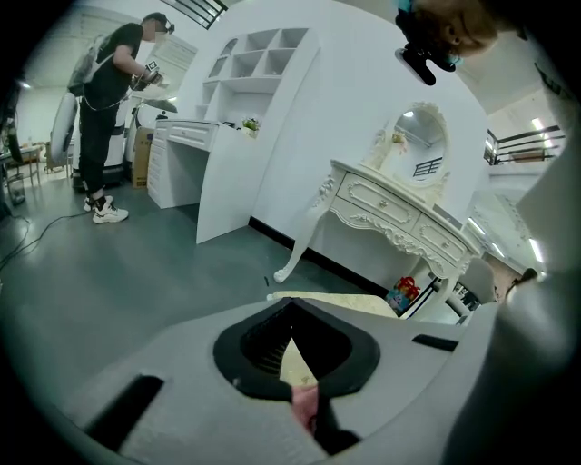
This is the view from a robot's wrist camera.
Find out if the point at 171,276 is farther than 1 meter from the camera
no
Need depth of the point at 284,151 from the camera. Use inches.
41.1
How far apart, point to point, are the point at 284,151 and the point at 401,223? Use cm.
98.9
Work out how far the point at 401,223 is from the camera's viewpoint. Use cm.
53.3
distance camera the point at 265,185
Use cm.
118.1
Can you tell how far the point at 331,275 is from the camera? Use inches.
44.0
